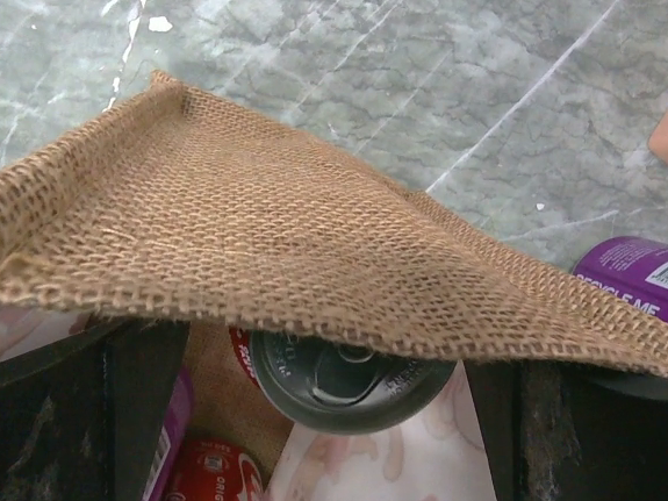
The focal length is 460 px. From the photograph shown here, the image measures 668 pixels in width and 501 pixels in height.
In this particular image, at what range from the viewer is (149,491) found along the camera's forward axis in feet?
0.57

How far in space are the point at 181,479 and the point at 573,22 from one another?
0.918 feet

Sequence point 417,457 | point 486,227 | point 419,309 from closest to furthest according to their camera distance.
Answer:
point 419,309 → point 417,457 → point 486,227

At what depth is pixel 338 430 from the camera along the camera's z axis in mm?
118

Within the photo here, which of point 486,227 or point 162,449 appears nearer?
point 162,449

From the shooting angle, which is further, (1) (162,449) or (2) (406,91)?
(2) (406,91)

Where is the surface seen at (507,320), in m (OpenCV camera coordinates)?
(0.031, 0.013, 0.082)

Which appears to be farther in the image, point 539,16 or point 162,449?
point 539,16

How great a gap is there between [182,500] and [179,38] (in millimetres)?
194

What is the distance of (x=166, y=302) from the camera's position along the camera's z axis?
0.07 m

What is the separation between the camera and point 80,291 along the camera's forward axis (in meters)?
0.07

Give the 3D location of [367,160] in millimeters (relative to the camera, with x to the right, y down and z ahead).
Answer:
(16, -43, 219)

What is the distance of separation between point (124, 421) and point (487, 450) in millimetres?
91

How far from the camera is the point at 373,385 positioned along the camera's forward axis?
0.12 meters

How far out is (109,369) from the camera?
4.03 inches

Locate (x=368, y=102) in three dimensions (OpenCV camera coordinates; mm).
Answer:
(16, -69, 213)

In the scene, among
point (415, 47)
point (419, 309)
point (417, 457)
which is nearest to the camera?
point (419, 309)

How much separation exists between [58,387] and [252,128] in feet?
0.40

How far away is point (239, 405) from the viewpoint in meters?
0.23

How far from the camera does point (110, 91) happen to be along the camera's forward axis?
0.20 m

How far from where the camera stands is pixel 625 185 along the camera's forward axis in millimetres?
242

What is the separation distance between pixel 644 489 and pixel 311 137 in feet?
0.55

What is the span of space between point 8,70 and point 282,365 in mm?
176
